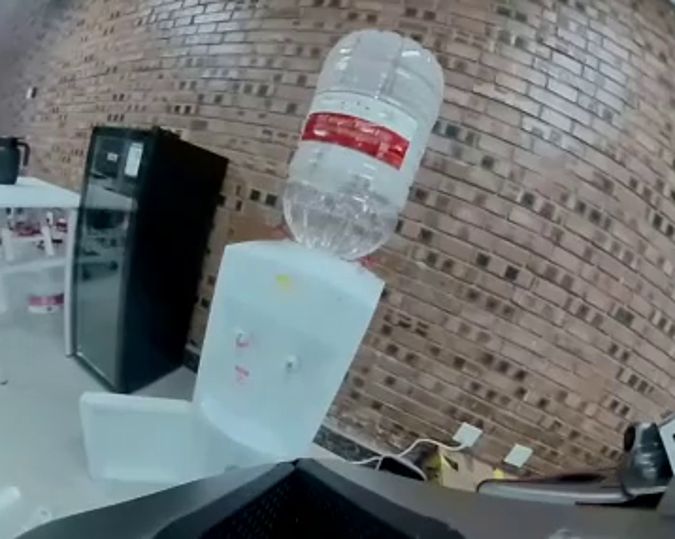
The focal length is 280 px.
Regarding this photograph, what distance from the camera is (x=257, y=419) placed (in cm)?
52.9

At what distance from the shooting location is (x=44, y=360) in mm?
786

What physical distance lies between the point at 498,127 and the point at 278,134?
2.446 ft

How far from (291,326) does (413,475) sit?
82.1 centimetres

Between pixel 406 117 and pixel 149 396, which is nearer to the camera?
pixel 406 117

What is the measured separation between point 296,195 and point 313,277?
0.167 meters

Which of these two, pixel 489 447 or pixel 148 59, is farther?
pixel 148 59

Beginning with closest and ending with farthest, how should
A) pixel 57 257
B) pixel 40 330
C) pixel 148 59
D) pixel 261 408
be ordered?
pixel 261 408, pixel 57 257, pixel 40 330, pixel 148 59

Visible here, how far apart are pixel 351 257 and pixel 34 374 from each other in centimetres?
131.0

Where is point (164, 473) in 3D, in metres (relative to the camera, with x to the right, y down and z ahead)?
(-0.486, 0.598, 0.601)

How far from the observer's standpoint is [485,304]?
91.1 cm

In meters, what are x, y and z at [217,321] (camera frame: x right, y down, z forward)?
(-0.228, 0.098, 0.506)

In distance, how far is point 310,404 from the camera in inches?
19.28

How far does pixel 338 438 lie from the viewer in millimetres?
1061

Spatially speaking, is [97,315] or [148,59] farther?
[148,59]

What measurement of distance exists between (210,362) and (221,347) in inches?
2.15

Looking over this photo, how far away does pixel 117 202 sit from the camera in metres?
0.734

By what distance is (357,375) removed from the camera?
103.6 centimetres

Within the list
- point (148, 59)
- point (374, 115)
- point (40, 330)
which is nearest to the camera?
point (374, 115)

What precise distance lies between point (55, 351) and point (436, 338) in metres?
1.614

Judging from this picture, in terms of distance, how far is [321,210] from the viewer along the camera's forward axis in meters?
0.511

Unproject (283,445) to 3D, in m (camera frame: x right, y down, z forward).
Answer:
(-0.101, 0.366, 0.515)

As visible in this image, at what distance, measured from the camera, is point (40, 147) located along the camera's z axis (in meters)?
1.411
